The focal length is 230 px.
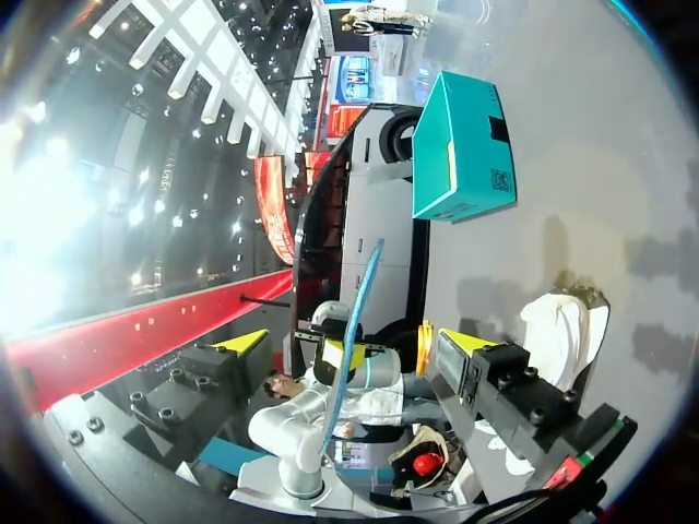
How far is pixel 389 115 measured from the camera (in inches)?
103.96

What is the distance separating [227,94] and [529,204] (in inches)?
305.92

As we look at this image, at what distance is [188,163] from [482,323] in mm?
6728

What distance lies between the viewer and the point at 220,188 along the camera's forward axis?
5.826 metres

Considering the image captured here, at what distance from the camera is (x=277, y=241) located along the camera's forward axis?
22.784 ft

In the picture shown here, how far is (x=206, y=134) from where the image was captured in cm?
500.4

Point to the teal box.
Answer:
(459,147)

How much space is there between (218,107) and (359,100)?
14.954 ft

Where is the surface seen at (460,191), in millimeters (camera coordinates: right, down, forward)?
(192, -108, 370)

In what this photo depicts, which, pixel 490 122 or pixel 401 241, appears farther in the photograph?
pixel 401 241

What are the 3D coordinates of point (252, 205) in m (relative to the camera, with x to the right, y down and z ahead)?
(-3.295, -1.542, 7.106)

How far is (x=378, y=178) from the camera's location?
91.7 centimetres

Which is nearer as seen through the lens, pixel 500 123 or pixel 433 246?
pixel 500 123

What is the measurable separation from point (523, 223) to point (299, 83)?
9.247 meters

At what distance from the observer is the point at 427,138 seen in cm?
69.6

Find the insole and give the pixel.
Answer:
(355,312)

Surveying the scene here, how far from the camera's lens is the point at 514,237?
374 mm

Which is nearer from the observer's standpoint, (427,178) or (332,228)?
(427,178)

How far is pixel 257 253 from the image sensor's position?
730.8cm
